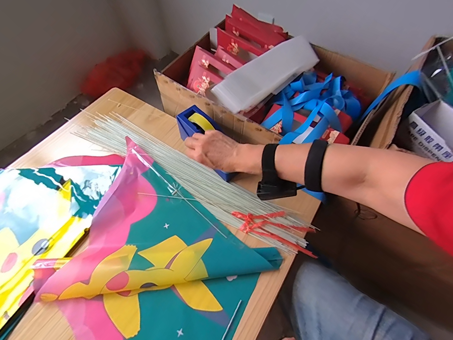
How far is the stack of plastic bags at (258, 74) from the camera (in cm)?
61.4
